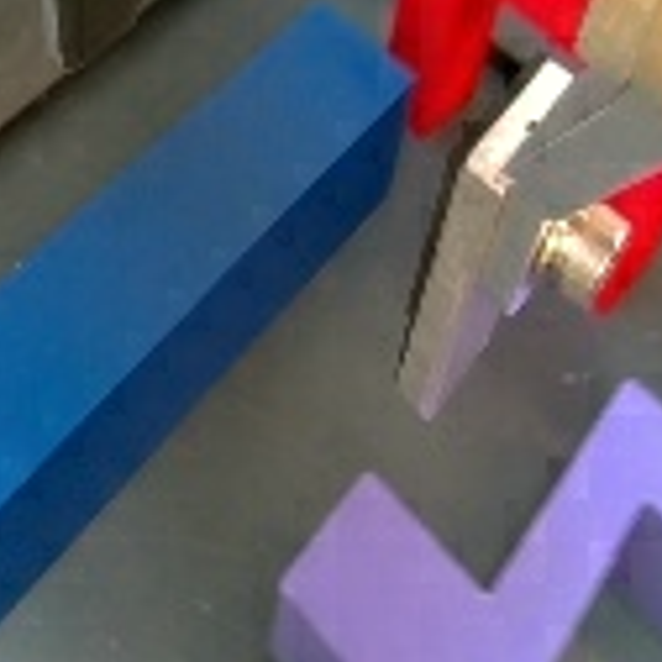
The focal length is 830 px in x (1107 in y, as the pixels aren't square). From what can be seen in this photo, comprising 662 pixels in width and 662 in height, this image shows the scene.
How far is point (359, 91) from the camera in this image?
239mm

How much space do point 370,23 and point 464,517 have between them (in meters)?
0.151

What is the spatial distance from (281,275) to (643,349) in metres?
0.111

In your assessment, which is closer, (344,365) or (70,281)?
(70,281)

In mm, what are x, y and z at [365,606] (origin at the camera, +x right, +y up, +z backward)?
(7, -44, -177)

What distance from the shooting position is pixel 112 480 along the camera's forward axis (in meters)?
0.204

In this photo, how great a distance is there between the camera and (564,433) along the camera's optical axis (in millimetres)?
243

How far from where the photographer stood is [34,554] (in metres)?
0.187

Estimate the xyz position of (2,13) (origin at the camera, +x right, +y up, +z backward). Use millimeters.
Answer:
(-104, 76, -248)

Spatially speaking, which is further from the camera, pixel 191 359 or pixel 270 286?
pixel 270 286

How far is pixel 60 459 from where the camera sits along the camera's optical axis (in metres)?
0.177

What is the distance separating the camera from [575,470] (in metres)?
0.201

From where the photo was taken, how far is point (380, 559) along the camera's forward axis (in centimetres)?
18.2

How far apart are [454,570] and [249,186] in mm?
88

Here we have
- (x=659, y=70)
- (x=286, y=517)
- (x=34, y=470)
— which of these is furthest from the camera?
(x=286, y=517)

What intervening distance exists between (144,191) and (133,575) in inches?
2.90

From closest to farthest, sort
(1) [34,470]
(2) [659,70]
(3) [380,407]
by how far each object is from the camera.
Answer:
(2) [659,70] < (1) [34,470] < (3) [380,407]

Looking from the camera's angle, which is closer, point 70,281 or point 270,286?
point 70,281

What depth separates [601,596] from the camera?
22.2 cm

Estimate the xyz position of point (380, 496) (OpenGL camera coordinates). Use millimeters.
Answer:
(11, -28, -189)

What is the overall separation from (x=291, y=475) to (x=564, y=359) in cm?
8.8

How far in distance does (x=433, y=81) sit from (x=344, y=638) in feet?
0.495

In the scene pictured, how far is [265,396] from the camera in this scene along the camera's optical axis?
0.758 ft
